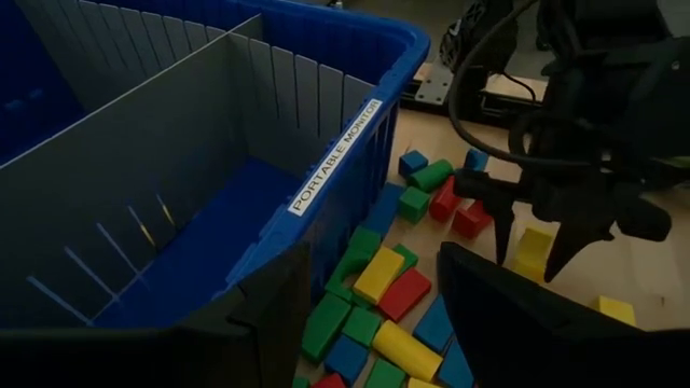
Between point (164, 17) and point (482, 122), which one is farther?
point (482, 122)

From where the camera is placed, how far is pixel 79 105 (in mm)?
581

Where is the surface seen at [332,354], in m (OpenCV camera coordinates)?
(-0.014, 0.142, 0.314)

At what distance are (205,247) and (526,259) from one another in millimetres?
370

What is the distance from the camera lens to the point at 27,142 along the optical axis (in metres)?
0.532

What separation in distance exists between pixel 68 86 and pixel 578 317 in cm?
72.7

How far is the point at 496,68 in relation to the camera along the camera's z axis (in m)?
0.538

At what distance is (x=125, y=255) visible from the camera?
366mm

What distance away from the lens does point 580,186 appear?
0.892 ft

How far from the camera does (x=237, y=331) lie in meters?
0.056

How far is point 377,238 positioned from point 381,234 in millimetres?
20

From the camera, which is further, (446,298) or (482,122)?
(482,122)

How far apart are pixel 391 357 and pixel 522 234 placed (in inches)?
8.16

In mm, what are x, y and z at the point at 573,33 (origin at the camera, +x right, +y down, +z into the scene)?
(179, -130, 275)

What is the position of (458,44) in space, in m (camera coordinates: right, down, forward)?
(0.167, -0.229, 0.521)

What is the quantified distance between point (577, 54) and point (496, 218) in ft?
0.515

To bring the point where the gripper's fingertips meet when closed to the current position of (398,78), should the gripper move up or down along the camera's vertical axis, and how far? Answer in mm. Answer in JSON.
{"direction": "up", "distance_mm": 125}

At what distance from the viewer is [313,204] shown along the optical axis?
20.9 centimetres

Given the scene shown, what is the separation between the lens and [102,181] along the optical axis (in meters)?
0.311

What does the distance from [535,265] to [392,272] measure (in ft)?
0.505

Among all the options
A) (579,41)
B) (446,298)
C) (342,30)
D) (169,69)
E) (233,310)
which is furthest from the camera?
(342,30)

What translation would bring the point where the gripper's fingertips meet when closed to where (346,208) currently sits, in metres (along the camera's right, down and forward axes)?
(-0.011, -0.008, 0.230)

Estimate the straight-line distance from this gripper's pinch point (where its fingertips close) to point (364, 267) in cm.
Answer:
28.3

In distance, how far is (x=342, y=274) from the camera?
1.223 ft

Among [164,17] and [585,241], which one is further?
[164,17]

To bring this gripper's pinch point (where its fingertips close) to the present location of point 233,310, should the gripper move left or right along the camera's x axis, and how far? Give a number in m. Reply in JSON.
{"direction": "left", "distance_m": 0.031}

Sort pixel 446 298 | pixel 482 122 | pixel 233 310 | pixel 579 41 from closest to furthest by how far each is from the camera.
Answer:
pixel 233 310 → pixel 446 298 → pixel 579 41 → pixel 482 122
